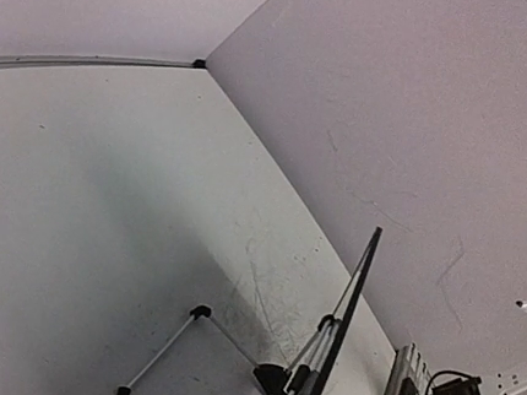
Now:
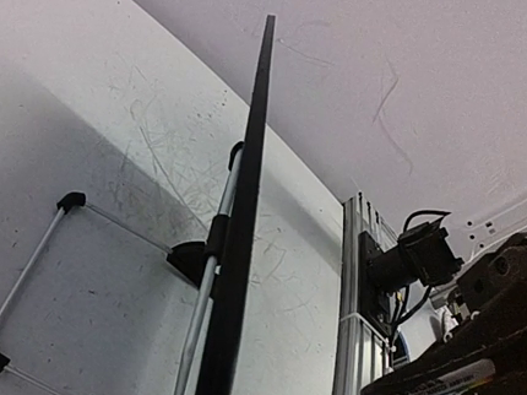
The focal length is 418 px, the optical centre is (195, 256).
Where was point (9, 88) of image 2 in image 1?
[164, 211]
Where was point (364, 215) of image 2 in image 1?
[412, 363]
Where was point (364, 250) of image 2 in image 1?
[404, 393]
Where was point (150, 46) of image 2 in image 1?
[268, 189]
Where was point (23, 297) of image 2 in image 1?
[152, 370]
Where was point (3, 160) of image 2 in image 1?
[154, 268]
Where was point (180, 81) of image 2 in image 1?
[287, 225]
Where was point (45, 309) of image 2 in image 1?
[164, 382]
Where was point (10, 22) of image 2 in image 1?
[169, 151]
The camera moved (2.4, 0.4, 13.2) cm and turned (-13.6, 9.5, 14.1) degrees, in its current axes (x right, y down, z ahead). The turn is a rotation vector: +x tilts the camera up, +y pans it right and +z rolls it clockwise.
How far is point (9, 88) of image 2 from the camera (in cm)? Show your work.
Match in image 1: (164, 211)
Lens distortion: too large to triangulate
Estimated depth ≈ 33.3 cm
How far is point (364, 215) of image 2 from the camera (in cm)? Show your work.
Match in image 1: (412, 363)
Lens distortion: too large to triangulate
Estimated depth ≈ 70.4 cm
